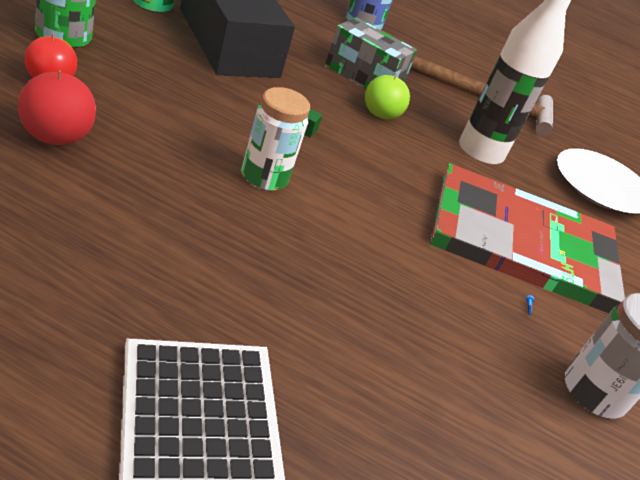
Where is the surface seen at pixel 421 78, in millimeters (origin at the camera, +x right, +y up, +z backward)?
(175, 279, -1270)

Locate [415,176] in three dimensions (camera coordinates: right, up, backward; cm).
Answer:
(13.3, 8.9, -102.5)

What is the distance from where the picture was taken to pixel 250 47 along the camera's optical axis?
3.506 feet

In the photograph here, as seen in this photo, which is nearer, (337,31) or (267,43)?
(267,43)

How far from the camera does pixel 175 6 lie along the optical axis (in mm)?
1211

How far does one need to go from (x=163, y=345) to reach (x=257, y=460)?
137mm

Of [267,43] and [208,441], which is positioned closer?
[208,441]

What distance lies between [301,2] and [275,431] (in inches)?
37.79

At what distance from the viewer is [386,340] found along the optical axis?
767 mm

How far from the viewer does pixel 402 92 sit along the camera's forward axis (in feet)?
3.561

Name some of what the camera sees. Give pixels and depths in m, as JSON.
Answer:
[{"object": "jar", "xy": [275, 138], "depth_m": 0.848}, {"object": "book", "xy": [528, 238], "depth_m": 0.946}]

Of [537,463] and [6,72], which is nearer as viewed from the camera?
[537,463]

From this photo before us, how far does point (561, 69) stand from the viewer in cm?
148.8

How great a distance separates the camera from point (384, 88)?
1.080 meters

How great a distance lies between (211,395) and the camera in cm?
63.3

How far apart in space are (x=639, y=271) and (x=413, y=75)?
503mm

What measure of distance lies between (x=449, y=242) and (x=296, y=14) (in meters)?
0.619

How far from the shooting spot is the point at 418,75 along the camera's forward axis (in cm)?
127.6
